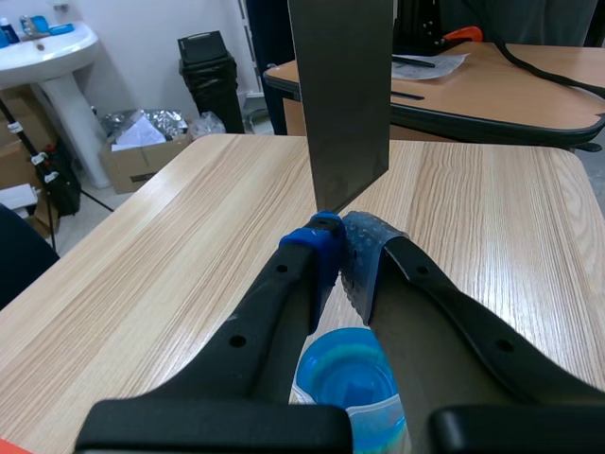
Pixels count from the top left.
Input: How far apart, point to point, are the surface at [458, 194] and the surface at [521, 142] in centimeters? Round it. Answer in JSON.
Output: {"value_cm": 17}
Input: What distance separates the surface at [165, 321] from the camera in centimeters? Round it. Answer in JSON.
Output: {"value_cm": 36}
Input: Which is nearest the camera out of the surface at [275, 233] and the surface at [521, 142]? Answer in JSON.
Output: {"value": "surface at [275, 233]"}
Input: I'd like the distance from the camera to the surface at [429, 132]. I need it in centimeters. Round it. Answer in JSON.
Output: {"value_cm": 63}
